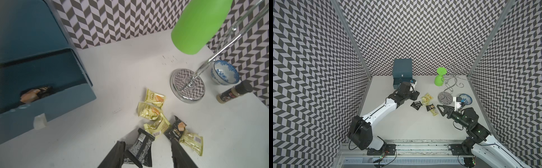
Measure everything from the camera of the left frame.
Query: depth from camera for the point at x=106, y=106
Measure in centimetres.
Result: about 31.8 centimetres
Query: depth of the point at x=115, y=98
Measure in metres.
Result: about 0.336 metres
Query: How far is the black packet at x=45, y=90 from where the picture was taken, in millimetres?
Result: about 262 millimetres
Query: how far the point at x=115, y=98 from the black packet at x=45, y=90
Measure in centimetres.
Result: about 19.6 centimetres
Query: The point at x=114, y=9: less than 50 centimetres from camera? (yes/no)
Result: yes
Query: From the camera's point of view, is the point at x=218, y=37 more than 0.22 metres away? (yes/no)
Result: yes
